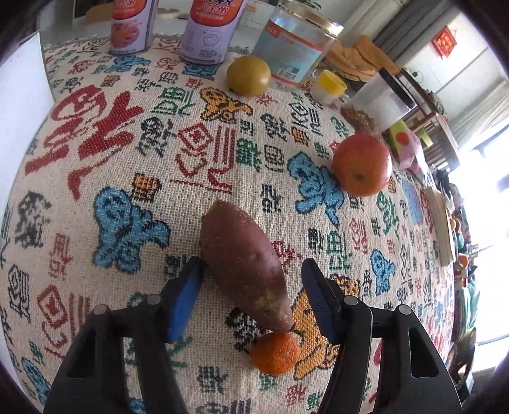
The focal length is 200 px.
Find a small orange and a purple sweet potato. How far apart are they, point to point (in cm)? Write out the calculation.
Small orange: pixel (275, 353), depth ≈ 9.8 cm
Purple sweet potato: pixel (245, 261), depth ≈ 10.2 cm
Difference in the image plane ≈ 6.5 cm
Depth difference = 10.2 - 9.8 = 0.4 cm
Distance = √(difference in the image plane² + depth difference²) = √(6.5² + 0.4²) = 6.5 cm
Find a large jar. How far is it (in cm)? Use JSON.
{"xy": [296, 47], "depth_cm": 16.9}
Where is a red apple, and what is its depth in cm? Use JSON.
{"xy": [360, 164], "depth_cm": 16.5}
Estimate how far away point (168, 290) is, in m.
0.08
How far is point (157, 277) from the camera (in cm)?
11.1
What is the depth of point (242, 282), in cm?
10.0
